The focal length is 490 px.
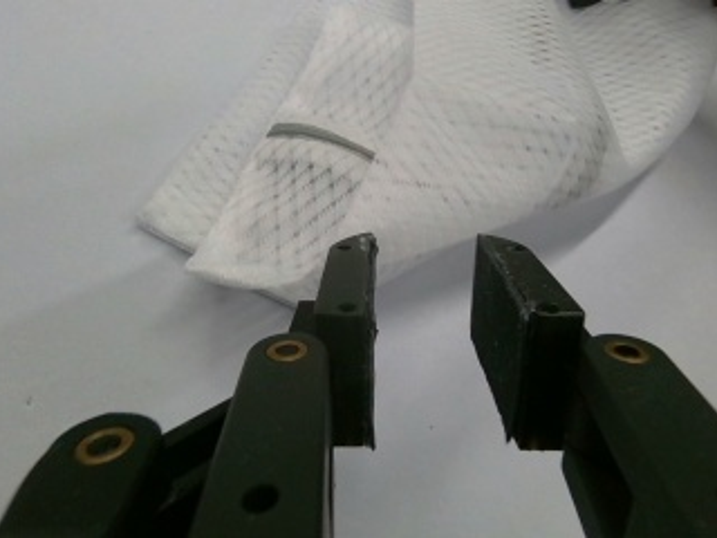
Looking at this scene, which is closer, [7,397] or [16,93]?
[7,397]

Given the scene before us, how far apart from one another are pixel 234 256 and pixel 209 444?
0.086 metres

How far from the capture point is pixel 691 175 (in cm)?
28.6

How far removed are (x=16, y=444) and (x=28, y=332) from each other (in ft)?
0.099

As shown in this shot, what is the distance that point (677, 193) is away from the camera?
0.895 feet

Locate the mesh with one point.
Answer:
[485,124]

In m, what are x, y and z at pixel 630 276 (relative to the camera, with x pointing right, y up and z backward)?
(0.131, -0.004, -0.227)

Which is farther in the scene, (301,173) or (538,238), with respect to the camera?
(538,238)

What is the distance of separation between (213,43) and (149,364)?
14.2cm

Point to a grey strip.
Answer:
[319,135]

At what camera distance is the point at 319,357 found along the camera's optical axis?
7.3cm

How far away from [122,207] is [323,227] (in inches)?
2.68

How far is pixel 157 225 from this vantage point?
0.164 m

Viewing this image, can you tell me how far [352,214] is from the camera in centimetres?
15.5

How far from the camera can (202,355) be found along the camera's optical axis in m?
0.149

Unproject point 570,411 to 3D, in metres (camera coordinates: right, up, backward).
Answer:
(0.034, -0.023, -0.077)

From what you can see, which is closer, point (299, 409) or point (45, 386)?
point (299, 409)

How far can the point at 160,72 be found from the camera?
0.638 ft

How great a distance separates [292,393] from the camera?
0.065 metres
